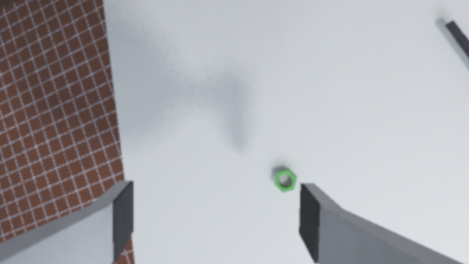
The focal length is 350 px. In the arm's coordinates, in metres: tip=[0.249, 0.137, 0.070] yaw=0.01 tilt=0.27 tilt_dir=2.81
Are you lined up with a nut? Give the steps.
Nut: pixel (286, 187)
Where the gripper would land: (251, 171)
Error right in the picture ≈ 0.023 m
Error up in the picture ≈ -0.008 m
Picture right, in the arm's axes = (cos(yaw), sin(yaw)) = (cos(0.01), sin(0.01)) = (1.000, 0.010)
Picture up, in the arm's axes = (-sin(yaw), cos(yaw)) = (-0.010, 1.000)
Move = error right × picture right + error up × picture up = 0.023 × (1.000, 0.010) + (-0.008) × (-0.010, 1.000) = (0.023, -0.008) m
New position = tip + move = (0.249, 0.137) + (0.023, -0.008) = (0.272, 0.129) m
Length of the move = √(0.023² + (-0.008)²) = 0.024 m
Lined up (within 0.02 m)? 0.024 ≥ 0.02, so no
